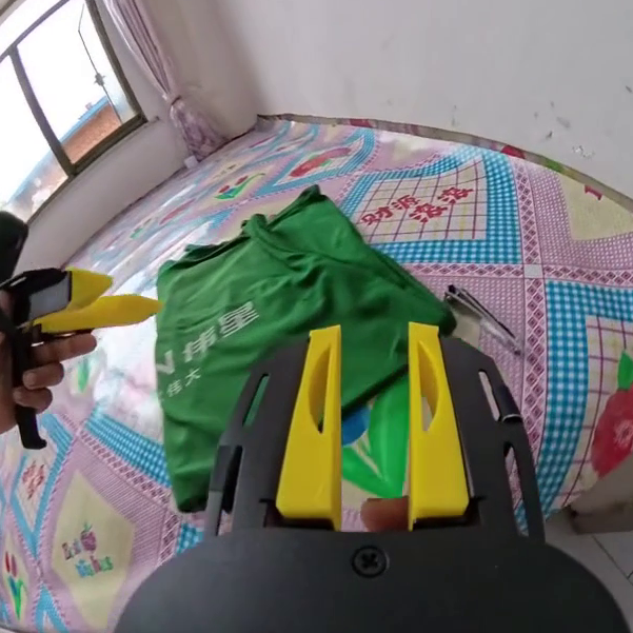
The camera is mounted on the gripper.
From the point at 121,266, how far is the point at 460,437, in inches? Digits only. 47.8
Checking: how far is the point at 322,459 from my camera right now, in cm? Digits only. 6.8
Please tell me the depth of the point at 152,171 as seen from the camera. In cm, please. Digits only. 177.6
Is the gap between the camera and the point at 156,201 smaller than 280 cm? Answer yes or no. yes
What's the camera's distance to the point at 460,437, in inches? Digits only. 2.6
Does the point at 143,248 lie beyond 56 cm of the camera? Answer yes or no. yes
